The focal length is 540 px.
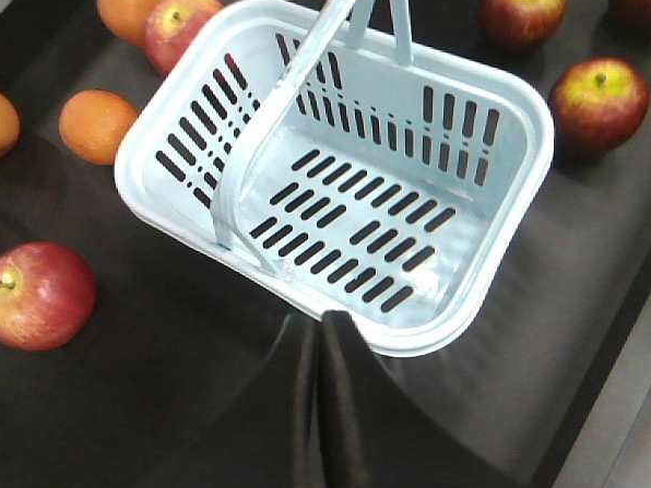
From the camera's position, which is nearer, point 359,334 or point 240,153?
point 359,334

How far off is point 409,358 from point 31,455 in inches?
13.19

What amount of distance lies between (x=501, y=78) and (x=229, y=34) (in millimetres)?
210

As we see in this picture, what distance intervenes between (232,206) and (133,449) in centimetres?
29.9

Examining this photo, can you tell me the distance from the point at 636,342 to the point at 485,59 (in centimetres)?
29.2

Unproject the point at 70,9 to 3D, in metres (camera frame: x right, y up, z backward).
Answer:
(-0.312, 0.287, -0.648)

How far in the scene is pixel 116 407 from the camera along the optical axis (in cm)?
48.0

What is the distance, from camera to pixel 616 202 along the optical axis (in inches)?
18.02

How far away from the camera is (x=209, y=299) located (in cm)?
49.8

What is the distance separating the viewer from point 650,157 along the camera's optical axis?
46.5 centimetres

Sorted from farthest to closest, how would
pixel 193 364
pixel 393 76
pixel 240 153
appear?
pixel 193 364 > pixel 393 76 > pixel 240 153

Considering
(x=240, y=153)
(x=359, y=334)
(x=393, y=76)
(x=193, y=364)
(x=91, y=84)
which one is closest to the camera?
(x=359, y=334)

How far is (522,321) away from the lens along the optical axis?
440 millimetres

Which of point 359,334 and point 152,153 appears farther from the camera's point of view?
point 152,153

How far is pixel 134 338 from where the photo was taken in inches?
19.61

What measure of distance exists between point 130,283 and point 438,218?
29.4cm

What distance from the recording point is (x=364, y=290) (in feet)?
1.557

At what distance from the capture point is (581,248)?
1.478 feet

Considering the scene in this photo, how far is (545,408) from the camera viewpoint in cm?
41.7

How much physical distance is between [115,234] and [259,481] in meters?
0.521

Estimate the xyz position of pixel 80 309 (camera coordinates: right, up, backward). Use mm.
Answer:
(-212, -56, -471)

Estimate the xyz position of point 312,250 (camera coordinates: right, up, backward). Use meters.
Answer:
(-0.012, -0.006, -0.494)

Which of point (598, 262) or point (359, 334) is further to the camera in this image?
point (598, 262)
